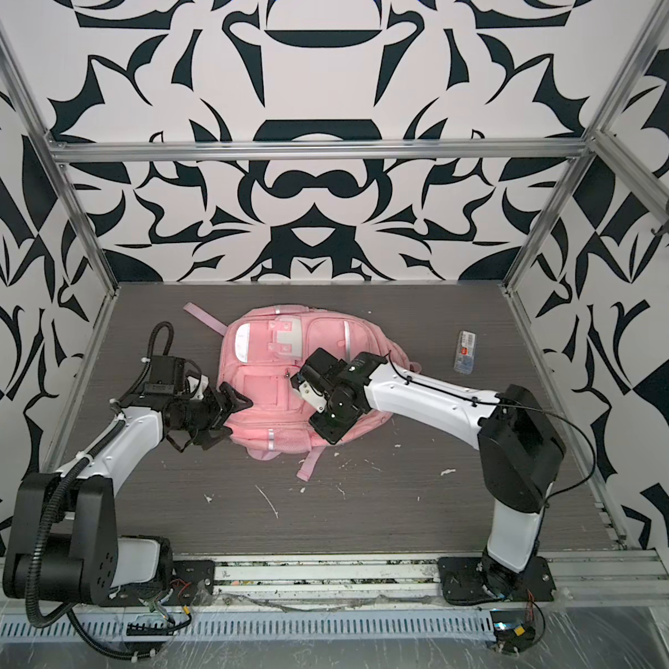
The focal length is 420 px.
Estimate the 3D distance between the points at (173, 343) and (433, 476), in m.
0.598
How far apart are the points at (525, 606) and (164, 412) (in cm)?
69.9
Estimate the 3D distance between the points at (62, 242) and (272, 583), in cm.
90.8
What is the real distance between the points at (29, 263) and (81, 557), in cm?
71.7
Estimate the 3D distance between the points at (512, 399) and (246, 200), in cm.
81.2
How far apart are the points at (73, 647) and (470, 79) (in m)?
1.276
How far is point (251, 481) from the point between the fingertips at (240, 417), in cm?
13.5
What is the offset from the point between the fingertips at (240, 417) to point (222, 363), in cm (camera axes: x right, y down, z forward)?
-5.5, -10.2, 10.8
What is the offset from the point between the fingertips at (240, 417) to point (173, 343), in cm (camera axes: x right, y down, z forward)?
-12.3, -15.5, -5.6
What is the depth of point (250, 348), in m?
0.987
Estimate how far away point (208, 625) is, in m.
0.717
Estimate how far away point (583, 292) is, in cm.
99.3
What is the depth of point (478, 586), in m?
0.745
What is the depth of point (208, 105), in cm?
89.7
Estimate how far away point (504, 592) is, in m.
0.661
